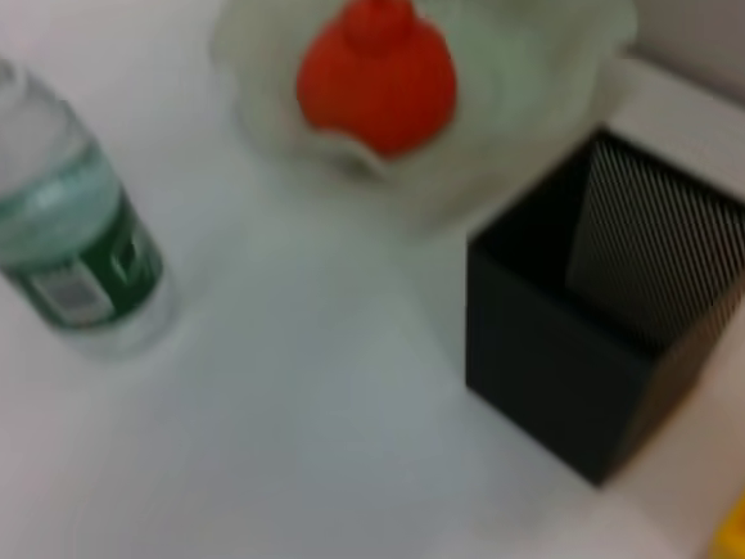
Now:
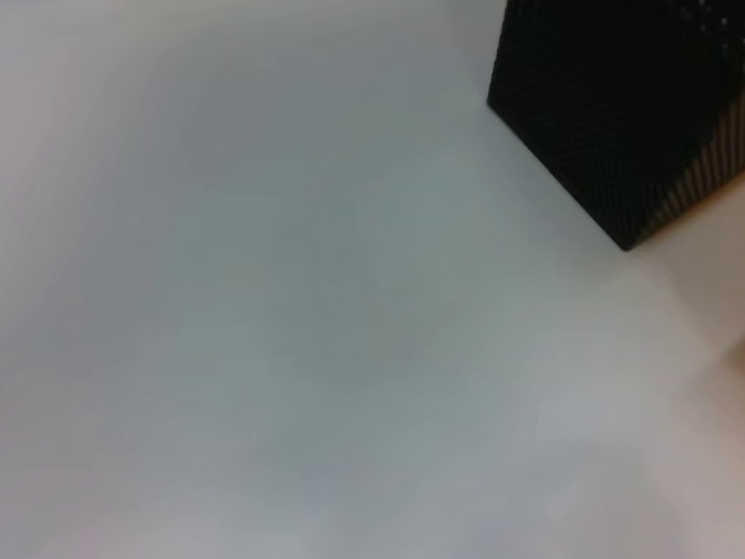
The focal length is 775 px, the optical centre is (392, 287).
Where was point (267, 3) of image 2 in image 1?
[283, 335]
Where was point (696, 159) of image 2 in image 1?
[626, 430]
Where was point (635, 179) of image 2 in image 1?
[588, 441]
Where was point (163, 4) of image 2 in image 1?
[204, 352]
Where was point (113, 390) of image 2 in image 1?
out of view
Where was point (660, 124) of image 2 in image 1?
[593, 409]
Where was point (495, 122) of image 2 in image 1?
[475, 398]
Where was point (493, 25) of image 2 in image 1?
[457, 319]
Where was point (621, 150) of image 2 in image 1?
[572, 422]
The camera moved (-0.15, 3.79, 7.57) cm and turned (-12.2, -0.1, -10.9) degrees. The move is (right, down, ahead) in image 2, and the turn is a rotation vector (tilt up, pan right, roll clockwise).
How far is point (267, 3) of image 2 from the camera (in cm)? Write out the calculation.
Same point in image 1: (283, 335)
Lens distortion: small
Corrected for the turn = (283, 335) rotated by (12.2, 0.1, 10.9) degrees = (292, 148)
Parallax in y = 148 - 3 = 145 px
Pixels from centre = 148 - 287 = -139 px
Depth = (focal length · move down - pixels from centre · move ahead) / parallax = (775 · 3.79 - (-139) · 7.57) / 145 = (2937.25 - (-1052.23)) / 145 = 3989.48 / 145 = 27.5 cm
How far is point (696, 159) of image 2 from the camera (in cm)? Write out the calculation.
Same point in image 1: (626, 430)
Lens distortion: small
Corrected for the turn = (626, 430) rotated by (12.2, 0.1, 10.9) degrees = (607, 305)
Parallax in y = 305 - 159 = 146 px
Pixels from centre = 305 - 287 = 18 px
Depth = (focal length · move down - pixels from centre · move ahead) / parallax = (775 · 3.79 - 18 · 7.57) / 146 = (2937.25 - 136.26) / 146 = 2800.99 / 146 = 19.2 cm
